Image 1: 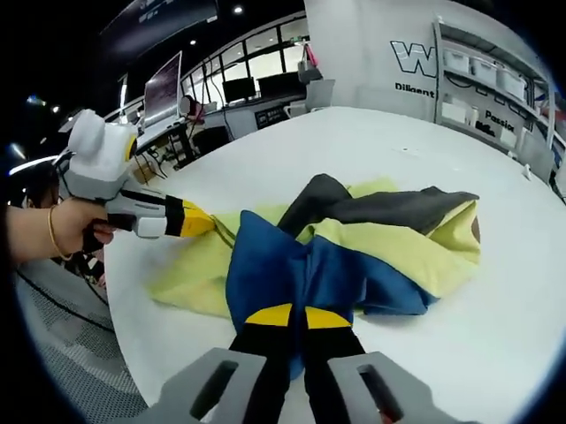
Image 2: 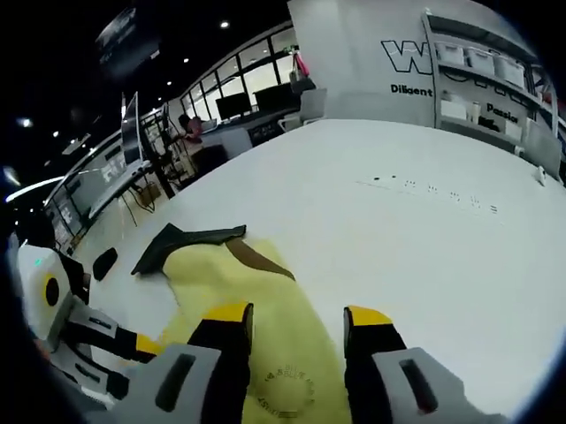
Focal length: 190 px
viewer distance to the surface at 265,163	47 cm.
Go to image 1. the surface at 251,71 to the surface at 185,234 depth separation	286 cm.
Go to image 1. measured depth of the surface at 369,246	13 cm.
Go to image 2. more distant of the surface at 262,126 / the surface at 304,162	The surface at 262,126.
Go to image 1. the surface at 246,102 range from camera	213 cm.
